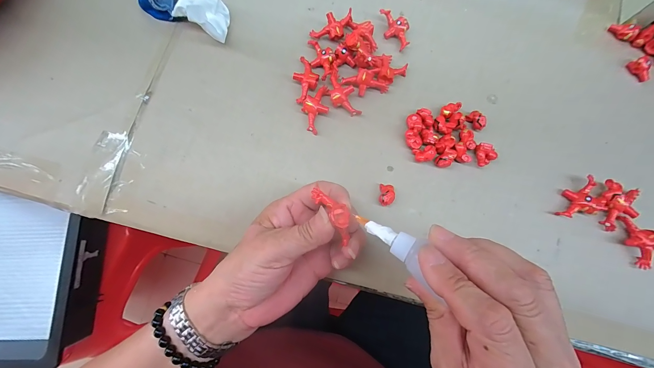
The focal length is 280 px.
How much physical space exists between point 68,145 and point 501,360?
1.257 ft

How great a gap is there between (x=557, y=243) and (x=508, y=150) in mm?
98

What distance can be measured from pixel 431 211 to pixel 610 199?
6.51 inches

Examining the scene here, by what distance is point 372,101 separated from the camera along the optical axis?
0.292 meters

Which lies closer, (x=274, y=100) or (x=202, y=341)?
(x=202, y=341)

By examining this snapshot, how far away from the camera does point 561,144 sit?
286mm

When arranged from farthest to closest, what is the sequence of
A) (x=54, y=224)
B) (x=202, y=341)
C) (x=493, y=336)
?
(x=54, y=224)
(x=202, y=341)
(x=493, y=336)

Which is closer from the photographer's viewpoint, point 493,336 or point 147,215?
point 493,336

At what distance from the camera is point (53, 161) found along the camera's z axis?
0.908 ft

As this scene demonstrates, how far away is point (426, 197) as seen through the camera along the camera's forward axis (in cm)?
27.6

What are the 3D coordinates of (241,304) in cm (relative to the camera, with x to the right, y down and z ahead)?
(-6.3, 8.8, 20.5)

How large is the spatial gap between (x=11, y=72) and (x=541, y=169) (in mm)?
550

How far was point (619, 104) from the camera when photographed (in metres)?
0.299

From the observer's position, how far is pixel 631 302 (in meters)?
0.259

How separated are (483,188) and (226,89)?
277 mm

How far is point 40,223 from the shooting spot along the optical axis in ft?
1.624

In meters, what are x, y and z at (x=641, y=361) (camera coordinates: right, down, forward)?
(0.287, 0.162, 0.256)

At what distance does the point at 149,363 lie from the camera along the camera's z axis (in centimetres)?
21.7

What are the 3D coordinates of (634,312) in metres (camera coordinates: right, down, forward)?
(0.283, 0.118, 0.258)

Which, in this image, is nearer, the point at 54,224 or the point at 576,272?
the point at 576,272

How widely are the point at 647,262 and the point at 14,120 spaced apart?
2.050ft

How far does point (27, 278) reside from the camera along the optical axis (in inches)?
18.91

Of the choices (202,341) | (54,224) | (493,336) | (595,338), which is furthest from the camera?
(54,224)
